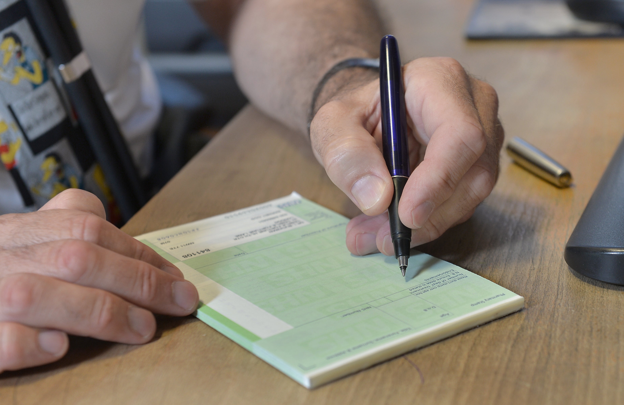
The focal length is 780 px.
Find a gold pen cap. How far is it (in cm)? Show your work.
Position in the image: (538, 162)
Edges: (507, 143), (570, 183)
Size in pixels = √((570 − 507)² + (183 − 143)²) = 75 px
Physical size ≈ 4.4 cm
Depth = focal length × physical size / size in pixels = 780 × 4.4 / 75 = 45.8 cm
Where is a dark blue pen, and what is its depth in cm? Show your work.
Position in the image: (394, 140)
Edges: (389, 35), (404, 275)
Size in pixels = √((404 − 389)² + (275 − 35)²) = 240 px
Physical size ≈ 11.5 cm
Depth = focal length × physical size / size in pixels = 780 × 11.5 / 240 = 37.4 cm
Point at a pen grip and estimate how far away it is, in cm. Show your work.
Position in the image: (395, 222)
Edges: (395, 176), (401, 255)
Size in pixels = √((401 − 395)² + (255 − 176)²) = 79 px
Physical size ≈ 3.5 cm
Depth = focal length × physical size / size in pixels = 780 × 3.5 / 79 = 34.6 cm
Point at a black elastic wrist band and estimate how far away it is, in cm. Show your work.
Position in the image: (333, 72)
Edges: (307, 111), (369, 57)
Size in pixels = √((369 − 307)² + (111 − 57)²) = 82 px
Physical size ≈ 5.0 cm
Depth = focal length × physical size / size in pixels = 780 × 5.0 / 82 = 47.6 cm
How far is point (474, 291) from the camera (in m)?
0.332
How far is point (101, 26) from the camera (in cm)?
59.1
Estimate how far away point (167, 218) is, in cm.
41.1
